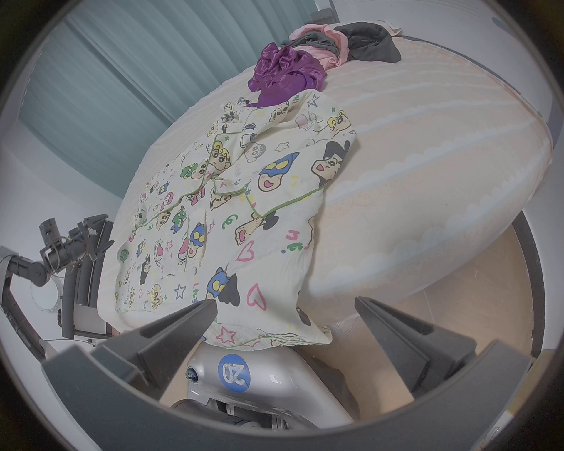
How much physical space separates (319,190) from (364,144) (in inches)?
3.37

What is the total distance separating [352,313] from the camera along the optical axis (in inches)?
4.78

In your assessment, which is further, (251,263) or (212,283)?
(212,283)

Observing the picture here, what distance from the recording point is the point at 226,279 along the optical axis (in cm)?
14.5

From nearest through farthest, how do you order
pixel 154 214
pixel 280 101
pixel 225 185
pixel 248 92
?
pixel 225 185, pixel 280 101, pixel 154 214, pixel 248 92

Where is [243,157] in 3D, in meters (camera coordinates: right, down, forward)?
(-0.064, -0.114, 0.237)

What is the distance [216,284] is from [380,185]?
0.196 m

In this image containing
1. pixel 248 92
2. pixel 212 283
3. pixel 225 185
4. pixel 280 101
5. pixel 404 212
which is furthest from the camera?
pixel 248 92

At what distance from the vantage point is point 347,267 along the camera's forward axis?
11.7 cm

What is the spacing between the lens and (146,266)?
24.3 cm

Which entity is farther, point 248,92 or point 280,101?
point 248,92

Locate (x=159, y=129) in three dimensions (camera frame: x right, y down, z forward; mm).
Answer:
(-1264, -1003, 1146)

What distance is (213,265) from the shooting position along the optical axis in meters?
0.164

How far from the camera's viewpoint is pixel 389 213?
0.378 feet

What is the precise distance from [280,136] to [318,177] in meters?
0.124

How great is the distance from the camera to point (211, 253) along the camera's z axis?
17.3 centimetres

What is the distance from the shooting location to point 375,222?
0.387ft

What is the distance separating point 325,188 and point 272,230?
69 millimetres

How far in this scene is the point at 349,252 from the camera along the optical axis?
4.69 inches

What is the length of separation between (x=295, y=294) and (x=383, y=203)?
0.358 ft

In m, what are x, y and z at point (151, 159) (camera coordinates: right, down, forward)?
(-0.773, -0.393, 0.686)

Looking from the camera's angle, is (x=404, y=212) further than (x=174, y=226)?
No

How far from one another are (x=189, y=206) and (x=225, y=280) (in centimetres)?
16.6
